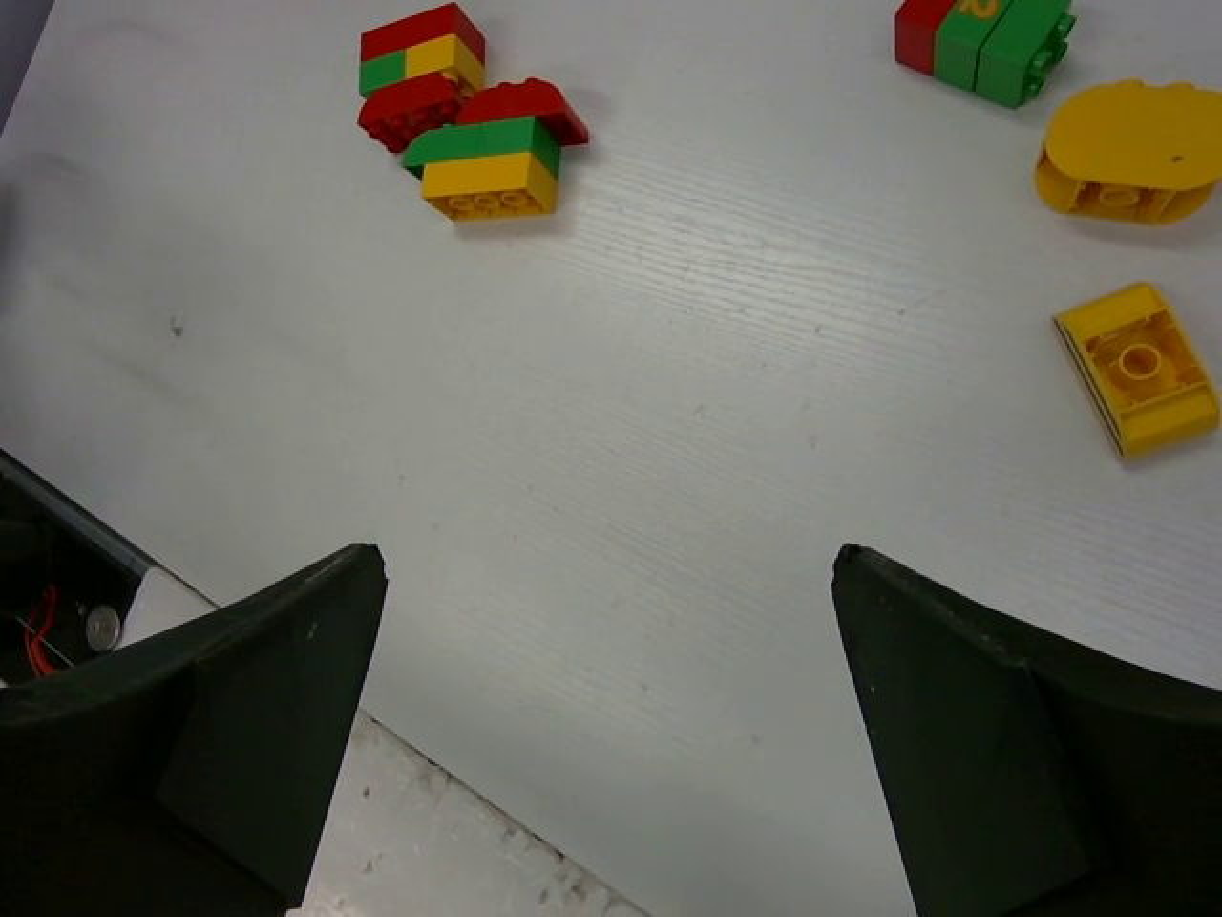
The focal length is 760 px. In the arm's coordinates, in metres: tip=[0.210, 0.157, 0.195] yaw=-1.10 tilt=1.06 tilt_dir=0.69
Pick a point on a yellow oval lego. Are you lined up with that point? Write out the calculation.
Yellow oval lego: pixel (1131, 148)
Where the gripper would land if lowered vertically: (776, 569)
Gap right in the image: about 0.141 m
Gap up in the image: about 0.151 m
Image right, in the arm's axes = (cos(yaw), sin(yaw)) = (cos(-1.10), sin(-1.10)) = (0.454, -0.891)
Image up, in the arm's axes = (-sin(yaw), cos(yaw)) = (0.891, 0.454)
Move = gap right * image right + gap up * image up = 0.141 * (0.454, -0.891) + 0.151 * (0.891, 0.454) = (0.199, -0.057) m
New position = tip + move = (0.210, 0.157) + (0.199, -0.057) = (0.409, 0.100) m
Distance to move = sqrt(0.199^2 + (-0.057)^2) = 0.207 m
Lined up (within 0.02 m)? 0.207 >= 0.02, so no
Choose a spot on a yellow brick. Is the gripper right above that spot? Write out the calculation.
Yellow brick: pixel (443, 56)
Where the gripper would land if lowered vertically: (776, 569)
Gap right in the image: about -0.159 m
Gap up in the image: about 0.273 m
Image right, in the arm's axes = (cos(yaw), sin(yaw)) = (cos(-1.10), sin(-1.10)) = (0.454, -0.891)
Image up, in the arm's axes = (-sin(yaw), cos(yaw)) = (0.891, 0.454)
Move = gap right * image right + gap up * image up = -0.159 * (0.454, -0.891) + 0.273 * (0.891, 0.454) = (0.171, 0.266) m
New position = tip + move = (0.210, 0.157) + (0.171, 0.266) = (0.381, 0.423) m
Distance to move = sqrt(0.171^2 + 0.266^2) = 0.316 m
Lined up (within 0.02 m)? 0.316 >= 0.02, so no
